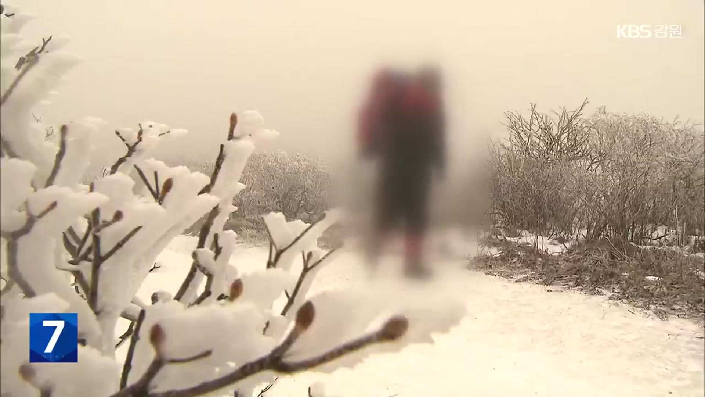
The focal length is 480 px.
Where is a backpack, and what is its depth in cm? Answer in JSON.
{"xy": [378, 109], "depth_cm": 381.9}
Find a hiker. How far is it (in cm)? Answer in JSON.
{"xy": [404, 158], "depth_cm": 392.2}
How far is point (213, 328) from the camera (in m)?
1.052
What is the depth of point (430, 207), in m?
3.992
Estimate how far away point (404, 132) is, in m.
3.951
